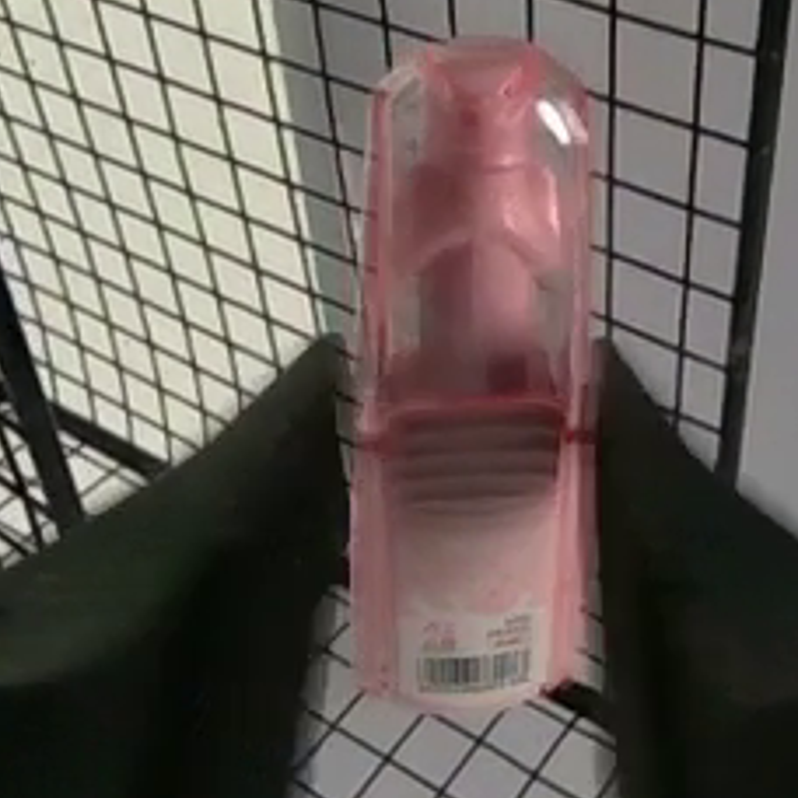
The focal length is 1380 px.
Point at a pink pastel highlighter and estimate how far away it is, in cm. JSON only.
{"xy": [481, 285], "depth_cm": 13.0}
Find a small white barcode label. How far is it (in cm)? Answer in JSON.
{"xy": [481, 666], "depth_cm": 14.7}
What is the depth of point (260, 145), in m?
0.469
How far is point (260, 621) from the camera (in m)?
0.090
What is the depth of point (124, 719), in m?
0.059
